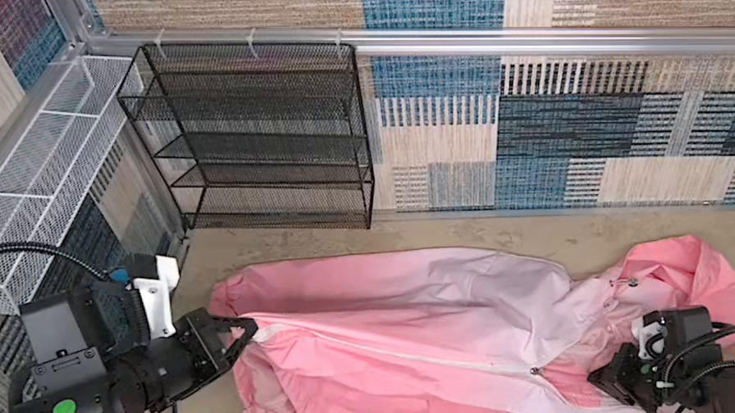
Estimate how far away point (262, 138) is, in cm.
112.0
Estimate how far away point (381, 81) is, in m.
1.04
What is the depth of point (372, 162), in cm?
113.9
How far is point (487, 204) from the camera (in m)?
1.26
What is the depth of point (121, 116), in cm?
89.5
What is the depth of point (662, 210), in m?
1.26
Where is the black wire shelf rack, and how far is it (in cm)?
(245, 136), 111.9 cm
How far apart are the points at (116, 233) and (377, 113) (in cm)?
48.8
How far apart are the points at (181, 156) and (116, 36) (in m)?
0.24
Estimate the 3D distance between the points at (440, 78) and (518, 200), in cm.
31.1
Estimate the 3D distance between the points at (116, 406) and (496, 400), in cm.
52.5
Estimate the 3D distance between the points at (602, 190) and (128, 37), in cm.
86.2
